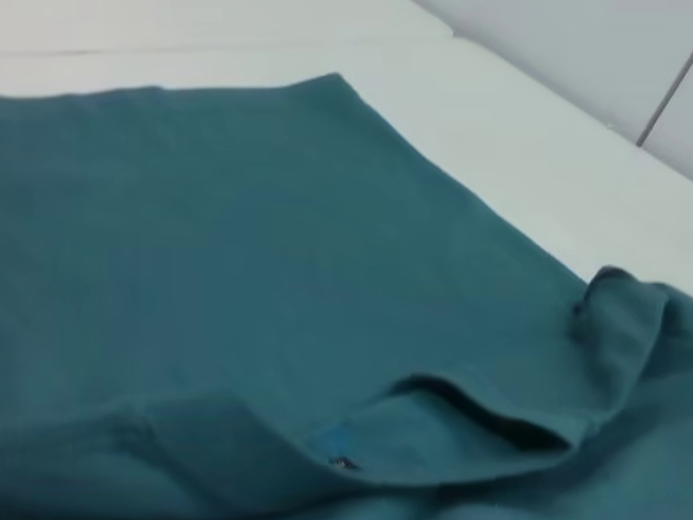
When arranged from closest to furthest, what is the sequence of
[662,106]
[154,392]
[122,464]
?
[122,464] → [154,392] → [662,106]

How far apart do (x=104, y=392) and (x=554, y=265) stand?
322 millimetres

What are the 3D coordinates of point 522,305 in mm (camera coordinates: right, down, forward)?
(94, 24, 571)

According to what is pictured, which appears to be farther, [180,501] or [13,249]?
[13,249]

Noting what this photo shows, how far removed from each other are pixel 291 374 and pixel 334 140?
0.237 meters

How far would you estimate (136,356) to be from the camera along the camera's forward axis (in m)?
0.409

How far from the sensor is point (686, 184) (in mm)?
903

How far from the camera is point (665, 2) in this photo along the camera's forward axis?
0.908 meters

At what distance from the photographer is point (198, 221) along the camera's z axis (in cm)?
50.5

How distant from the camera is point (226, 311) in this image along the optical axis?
45.6cm

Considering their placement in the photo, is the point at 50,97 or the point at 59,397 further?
the point at 50,97

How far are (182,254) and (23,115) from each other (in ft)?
0.374

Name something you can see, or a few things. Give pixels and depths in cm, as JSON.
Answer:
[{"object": "shirt", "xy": [173, 247], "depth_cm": 47.8}]

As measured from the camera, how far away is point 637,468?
0.458 m

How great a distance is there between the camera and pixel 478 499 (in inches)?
16.13

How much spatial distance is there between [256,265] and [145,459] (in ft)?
0.541

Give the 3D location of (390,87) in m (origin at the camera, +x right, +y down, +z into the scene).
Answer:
(0.033, -0.129, 0.794)

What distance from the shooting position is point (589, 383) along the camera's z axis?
52.0 cm
